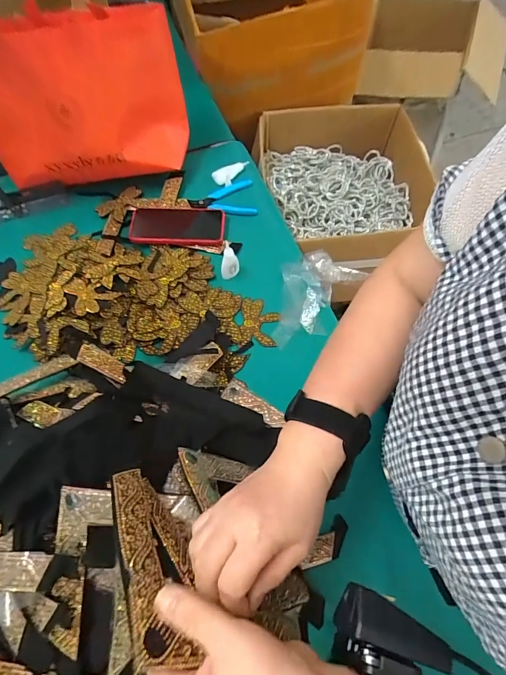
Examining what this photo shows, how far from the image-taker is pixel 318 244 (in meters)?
0.74

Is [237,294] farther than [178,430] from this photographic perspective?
Yes

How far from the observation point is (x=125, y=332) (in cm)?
57.2

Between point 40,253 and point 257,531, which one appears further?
point 40,253

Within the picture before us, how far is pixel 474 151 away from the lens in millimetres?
1735

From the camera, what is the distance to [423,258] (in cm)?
29.9

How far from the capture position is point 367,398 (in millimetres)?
304

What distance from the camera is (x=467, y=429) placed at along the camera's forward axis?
20.7 cm

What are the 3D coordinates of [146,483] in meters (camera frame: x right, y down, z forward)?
(-0.096, 0.131, 0.321)

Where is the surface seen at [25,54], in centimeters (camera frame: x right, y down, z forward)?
(-31.3, -38.7, 52.2)

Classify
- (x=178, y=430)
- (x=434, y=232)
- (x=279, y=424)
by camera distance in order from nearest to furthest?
(x=434, y=232), (x=178, y=430), (x=279, y=424)

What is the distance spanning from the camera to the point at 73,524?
0.33 metres

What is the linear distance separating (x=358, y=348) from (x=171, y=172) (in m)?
0.54

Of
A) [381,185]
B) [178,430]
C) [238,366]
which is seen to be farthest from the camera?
[381,185]

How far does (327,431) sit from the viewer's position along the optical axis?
0.934ft

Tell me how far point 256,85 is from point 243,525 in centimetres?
97.9

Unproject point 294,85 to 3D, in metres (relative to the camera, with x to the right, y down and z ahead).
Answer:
(0.103, -0.614, 0.929)

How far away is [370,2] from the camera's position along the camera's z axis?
831 mm

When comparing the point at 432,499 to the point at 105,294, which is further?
the point at 105,294

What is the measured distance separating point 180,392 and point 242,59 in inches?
30.52

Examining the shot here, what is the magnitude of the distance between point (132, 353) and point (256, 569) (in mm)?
397

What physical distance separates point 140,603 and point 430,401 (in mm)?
219
